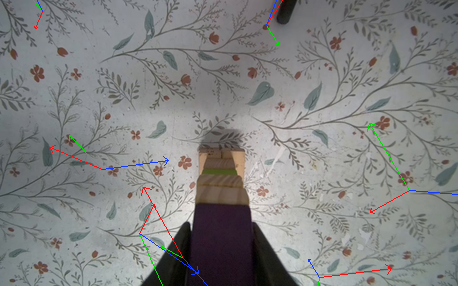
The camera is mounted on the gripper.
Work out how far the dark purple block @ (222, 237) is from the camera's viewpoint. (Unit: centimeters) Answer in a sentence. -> The camera is separated from the dark purple block @ (222, 237) by 7.6 centimeters.
